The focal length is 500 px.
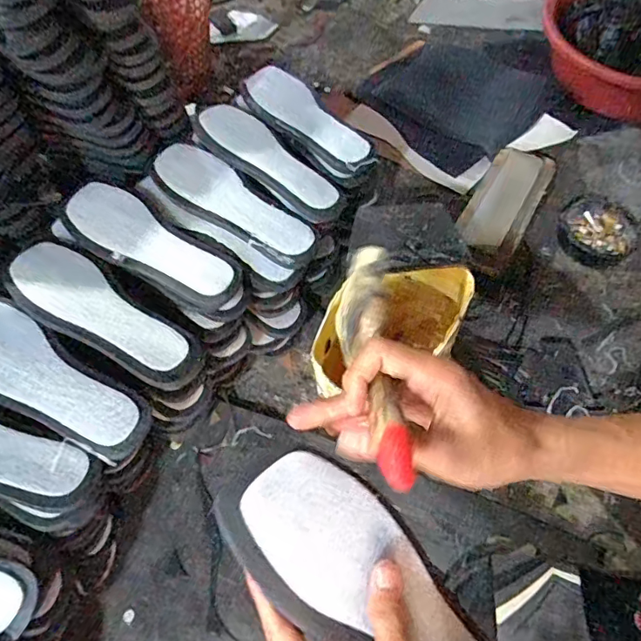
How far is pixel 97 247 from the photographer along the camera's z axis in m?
0.560

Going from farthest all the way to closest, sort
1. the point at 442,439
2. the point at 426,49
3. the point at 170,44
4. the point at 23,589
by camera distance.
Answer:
the point at 426,49 > the point at 170,44 > the point at 23,589 > the point at 442,439

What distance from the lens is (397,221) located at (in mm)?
568

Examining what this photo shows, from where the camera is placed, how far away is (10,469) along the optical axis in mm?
436

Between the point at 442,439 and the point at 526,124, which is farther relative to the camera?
the point at 526,124

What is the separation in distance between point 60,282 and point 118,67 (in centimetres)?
27.5

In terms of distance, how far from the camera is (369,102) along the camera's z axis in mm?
891

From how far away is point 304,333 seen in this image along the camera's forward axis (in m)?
0.650

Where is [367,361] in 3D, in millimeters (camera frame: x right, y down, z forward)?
(28, 25, 297)

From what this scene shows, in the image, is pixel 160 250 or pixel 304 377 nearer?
pixel 160 250

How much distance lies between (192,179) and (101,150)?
13.5 centimetres

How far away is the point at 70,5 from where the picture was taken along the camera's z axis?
1.750ft

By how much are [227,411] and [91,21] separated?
46.8 centimetres

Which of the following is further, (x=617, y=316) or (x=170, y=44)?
(x=170, y=44)

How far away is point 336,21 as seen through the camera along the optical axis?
1006 millimetres

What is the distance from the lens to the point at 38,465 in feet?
1.453

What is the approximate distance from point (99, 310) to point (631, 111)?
0.827 m

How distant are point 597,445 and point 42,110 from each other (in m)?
0.641

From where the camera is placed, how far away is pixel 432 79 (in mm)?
876

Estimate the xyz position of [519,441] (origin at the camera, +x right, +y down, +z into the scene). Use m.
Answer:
(0.118, 0.071, 0.294)

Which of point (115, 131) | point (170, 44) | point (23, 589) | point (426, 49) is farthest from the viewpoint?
point (426, 49)

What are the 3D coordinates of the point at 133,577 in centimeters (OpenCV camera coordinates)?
(-19.6, 26.9, 52.0)

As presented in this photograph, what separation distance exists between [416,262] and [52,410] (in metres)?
0.389
